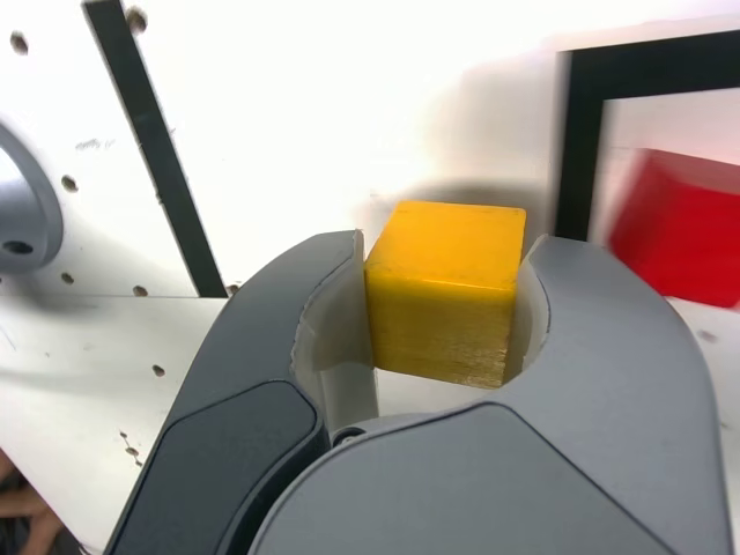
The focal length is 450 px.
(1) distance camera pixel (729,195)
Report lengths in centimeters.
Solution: about 13.6 cm
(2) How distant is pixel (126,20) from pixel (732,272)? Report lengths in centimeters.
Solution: about 24.9 cm
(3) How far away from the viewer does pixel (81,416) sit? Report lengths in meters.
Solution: about 0.365 m
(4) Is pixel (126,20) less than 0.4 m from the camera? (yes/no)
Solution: yes
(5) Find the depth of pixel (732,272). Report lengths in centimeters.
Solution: about 14.7 cm
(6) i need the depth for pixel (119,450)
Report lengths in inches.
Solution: about 15.0 in
